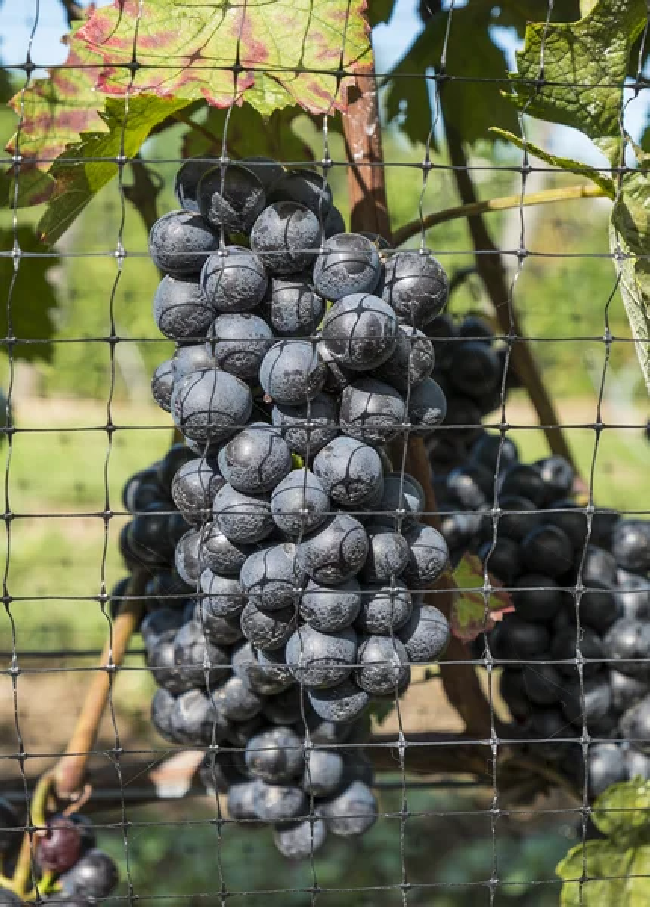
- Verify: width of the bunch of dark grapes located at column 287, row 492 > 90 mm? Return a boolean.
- false
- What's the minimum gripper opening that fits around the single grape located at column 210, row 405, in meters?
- 0.018 m
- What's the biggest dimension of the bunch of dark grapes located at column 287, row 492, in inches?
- 6.2 in
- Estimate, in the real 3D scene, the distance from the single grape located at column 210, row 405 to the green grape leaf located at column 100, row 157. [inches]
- 2.8 in
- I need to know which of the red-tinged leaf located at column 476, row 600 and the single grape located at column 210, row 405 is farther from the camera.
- the red-tinged leaf
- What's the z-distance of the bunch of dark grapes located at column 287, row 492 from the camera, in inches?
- 15.1 in
